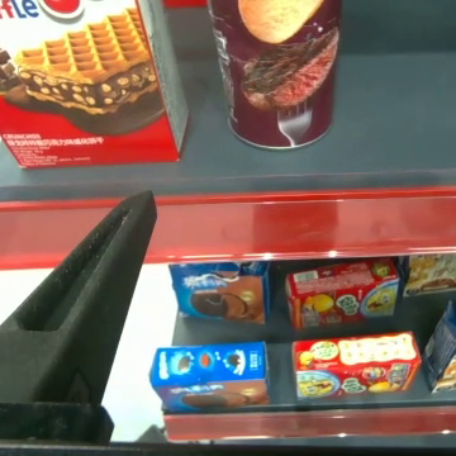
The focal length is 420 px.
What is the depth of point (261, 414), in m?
0.485
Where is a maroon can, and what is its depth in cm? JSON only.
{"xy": [278, 70], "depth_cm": 19.5}
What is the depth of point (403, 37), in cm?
31.3
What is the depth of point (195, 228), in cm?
21.8
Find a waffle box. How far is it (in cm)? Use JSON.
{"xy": [81, 76], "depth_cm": 18.3}
